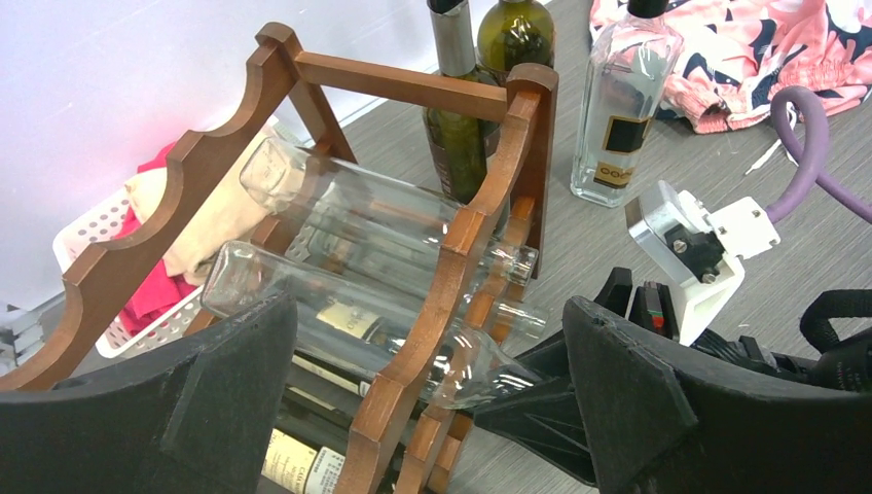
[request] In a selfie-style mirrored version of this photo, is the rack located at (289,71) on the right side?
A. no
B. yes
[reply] B. yes
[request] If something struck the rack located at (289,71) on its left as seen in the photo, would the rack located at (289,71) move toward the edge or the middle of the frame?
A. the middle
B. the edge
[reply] A. the middle
